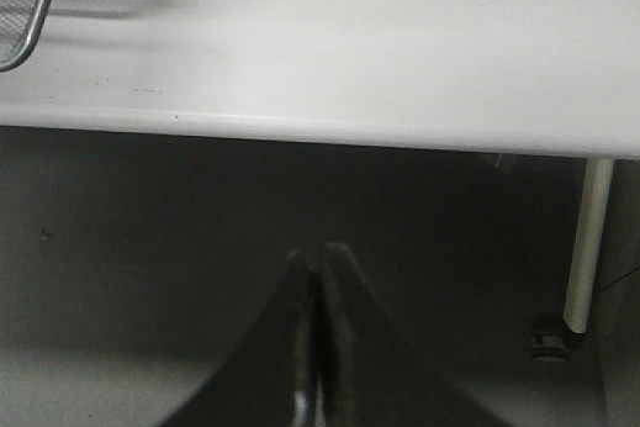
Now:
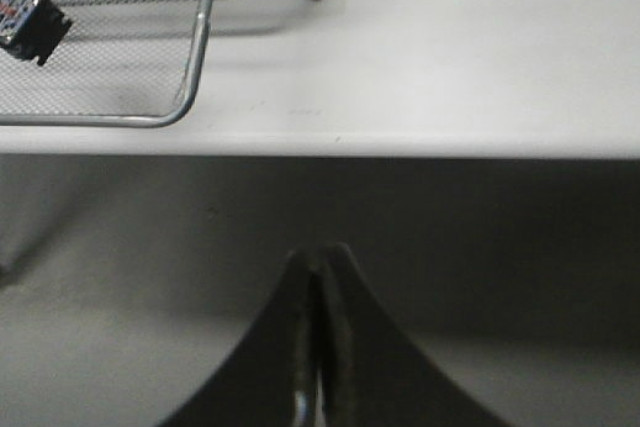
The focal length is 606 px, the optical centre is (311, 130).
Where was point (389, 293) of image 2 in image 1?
[226, 320]
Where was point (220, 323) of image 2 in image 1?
[41, 354]
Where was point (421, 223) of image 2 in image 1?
[264, 252]
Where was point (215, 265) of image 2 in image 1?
[42, 291]
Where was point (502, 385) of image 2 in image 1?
hidden
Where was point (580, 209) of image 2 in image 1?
[408, 242]
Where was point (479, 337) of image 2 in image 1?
hidden
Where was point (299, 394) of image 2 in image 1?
on the gripper
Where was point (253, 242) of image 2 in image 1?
[88, 267]
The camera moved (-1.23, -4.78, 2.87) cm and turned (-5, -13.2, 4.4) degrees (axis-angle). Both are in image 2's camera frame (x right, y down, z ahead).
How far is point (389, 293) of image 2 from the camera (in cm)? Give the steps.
In image 1: (226, 320)
Lens distortion: small
Corrected for the turn = (226, 320) rotated by (5, 13.2, -4.4) degrees = (379, 263)
Disparity in y = 263 - 293 = -30 px
Pixels from centre = 263 - 130 = 133 px
Depth = (focal length * move down - pixels from centre * move ahead) / disparity = (606 * (-4.78) - 133 * 2.87) / (-30) = (-2896.68 - 381.71) / (-30) = -3278.39 / (-30) = 109.3 cm
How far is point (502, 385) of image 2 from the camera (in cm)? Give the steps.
In image 1: hidden, so can't triangulate
Estimated depth ~ 97.6 cm
